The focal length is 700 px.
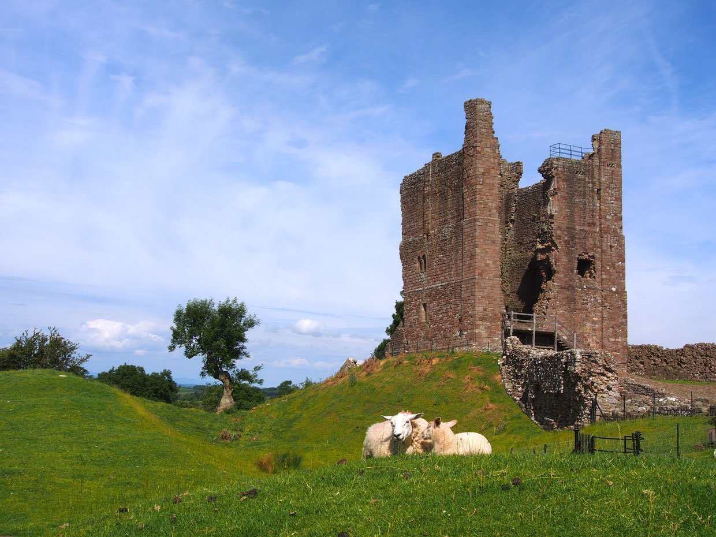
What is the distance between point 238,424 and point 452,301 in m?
14.1

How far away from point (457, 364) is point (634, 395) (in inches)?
416

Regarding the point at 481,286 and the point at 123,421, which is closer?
the point at 123,421

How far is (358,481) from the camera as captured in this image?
11562 millimetres

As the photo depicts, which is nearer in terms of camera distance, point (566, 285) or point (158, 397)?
point (566, 285)

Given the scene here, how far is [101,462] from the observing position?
67.3 feet

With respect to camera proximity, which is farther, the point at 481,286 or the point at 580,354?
the point at 481,286

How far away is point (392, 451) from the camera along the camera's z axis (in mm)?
14922

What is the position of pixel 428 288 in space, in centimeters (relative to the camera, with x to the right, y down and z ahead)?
(436, 124, 4338)

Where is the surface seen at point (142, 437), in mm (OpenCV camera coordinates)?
(-7567, 5942, 24562)

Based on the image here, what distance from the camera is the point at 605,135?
1608 inches

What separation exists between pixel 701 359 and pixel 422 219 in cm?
1794

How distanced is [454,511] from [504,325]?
2993 cm

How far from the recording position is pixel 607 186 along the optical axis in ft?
132

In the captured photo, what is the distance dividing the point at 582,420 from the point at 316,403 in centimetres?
1810

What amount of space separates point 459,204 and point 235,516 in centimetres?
3216

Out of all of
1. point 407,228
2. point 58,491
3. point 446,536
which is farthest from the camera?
point 407,228

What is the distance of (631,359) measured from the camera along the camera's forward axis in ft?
138

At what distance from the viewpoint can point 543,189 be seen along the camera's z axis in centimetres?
3978

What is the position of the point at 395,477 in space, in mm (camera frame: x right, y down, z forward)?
(611, 3422, 11445)

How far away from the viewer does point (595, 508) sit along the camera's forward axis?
9.19 m

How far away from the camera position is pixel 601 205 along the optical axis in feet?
131

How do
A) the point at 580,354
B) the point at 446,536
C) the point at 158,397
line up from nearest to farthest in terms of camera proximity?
the point at 446,536 < the point at 580,354 < the point at 158,397
